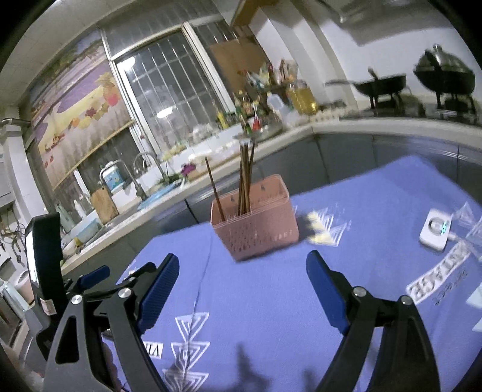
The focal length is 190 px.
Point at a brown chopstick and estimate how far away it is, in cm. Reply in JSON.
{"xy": [216, 196], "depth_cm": 42.7}
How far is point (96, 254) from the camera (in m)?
0.765
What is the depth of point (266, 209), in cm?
34.8
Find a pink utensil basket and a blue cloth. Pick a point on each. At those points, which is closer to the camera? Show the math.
Pink utensil basket: pixel (270, 228), depth ≈ 36.8 cm
Blue cloth: pixel (260, 332), depth ≈ 23.6 cm
Compare the depths: 23.6 < 36.8
Answer: blue cloth
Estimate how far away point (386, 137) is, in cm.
49.3
